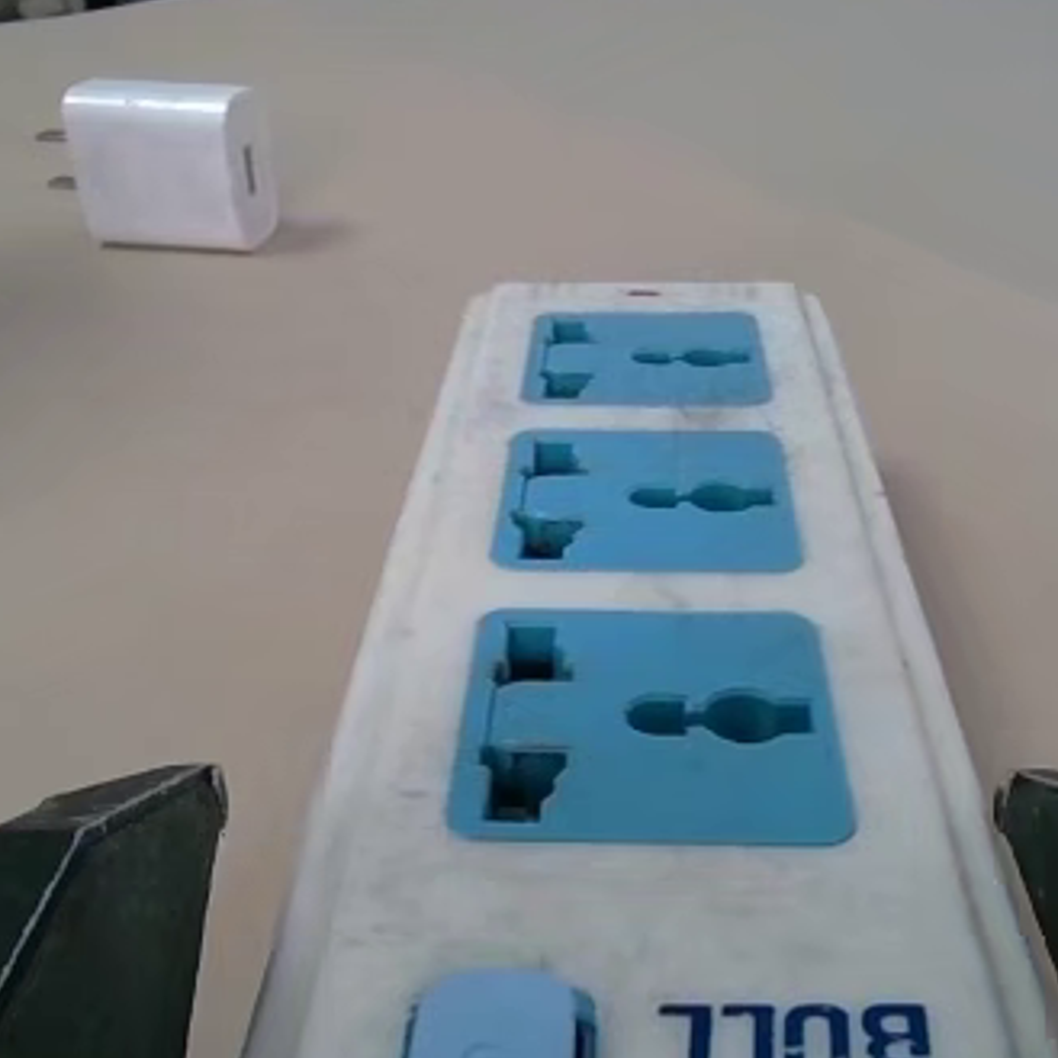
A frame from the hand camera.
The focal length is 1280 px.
the small white charger block @ (x=162, y=165) - width (centimetres): 4.6
depth to the small white charger block @ (x=162, y=165) (centimetres): 28.9
